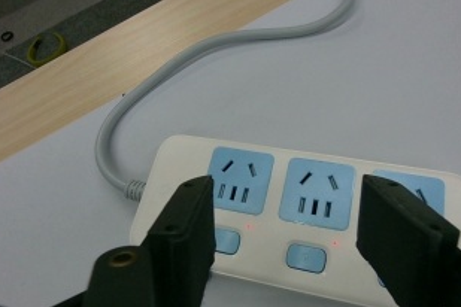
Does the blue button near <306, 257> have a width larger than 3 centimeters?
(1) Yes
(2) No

(2) No

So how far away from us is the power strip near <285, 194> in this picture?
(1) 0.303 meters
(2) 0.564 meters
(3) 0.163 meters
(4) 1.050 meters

(3) 0.163 meters

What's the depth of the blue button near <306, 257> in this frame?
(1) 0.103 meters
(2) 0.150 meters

(2) 0.150 meters

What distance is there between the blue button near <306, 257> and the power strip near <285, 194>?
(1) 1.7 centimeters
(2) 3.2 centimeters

(2) 3.2 centimeters

